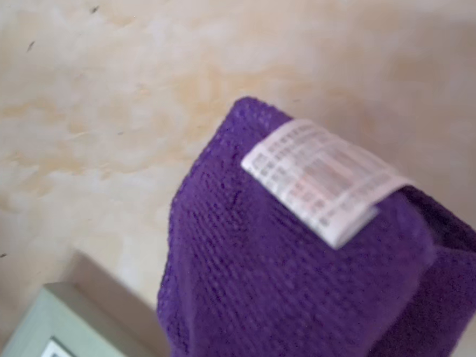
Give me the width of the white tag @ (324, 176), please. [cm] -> 1.8 cm
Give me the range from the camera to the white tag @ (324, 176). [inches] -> 2.8 in
